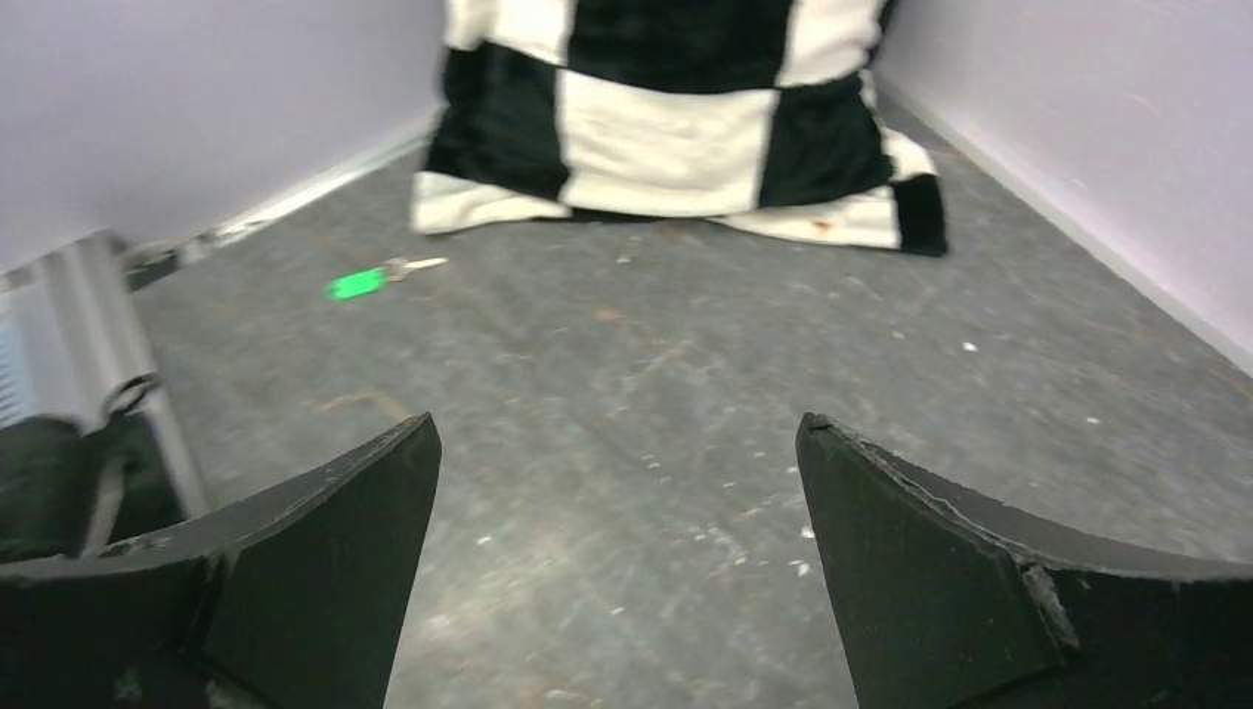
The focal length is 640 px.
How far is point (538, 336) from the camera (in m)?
0.523
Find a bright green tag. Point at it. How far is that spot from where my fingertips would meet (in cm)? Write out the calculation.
Where the fingertips would meet: pixel (616, 428), depth: about 15.0 cm
Bright green tag: pixel (358, 284), depth: about 55.4 cm
Forward = object depth - fingertip depth = 55.4 - 15.0 = 40.4 cm
Right of the fingertips: about -22.9 cm
Down from the fingertips: about -8.0 cm
Distance = sqrt(forward^2 + right^2 + down^2) = sqrt(40.4^2 + (-22.9)^2 + (-8.0)^2) = 47.1 cm
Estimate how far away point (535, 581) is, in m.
0.437
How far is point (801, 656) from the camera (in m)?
0.408
